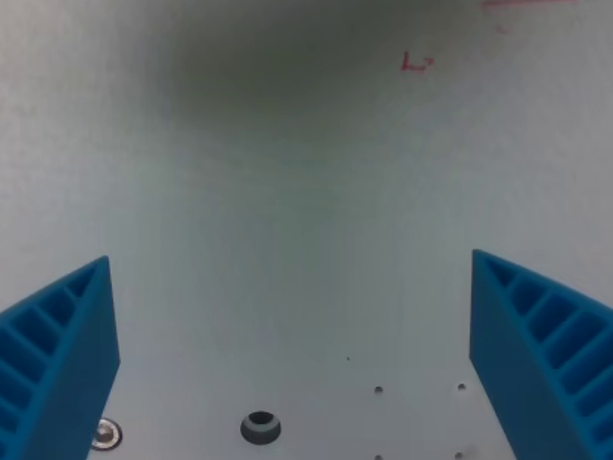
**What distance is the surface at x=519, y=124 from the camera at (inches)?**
Close to 13.7 in.

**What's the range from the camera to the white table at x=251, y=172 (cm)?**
Approximately 35.1 cm.

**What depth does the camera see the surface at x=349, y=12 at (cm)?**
32.6 cm from the camera.

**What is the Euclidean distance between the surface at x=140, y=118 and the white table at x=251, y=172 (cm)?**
I get 4.7 cm.

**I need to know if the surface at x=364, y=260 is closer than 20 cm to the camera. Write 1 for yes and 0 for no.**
0

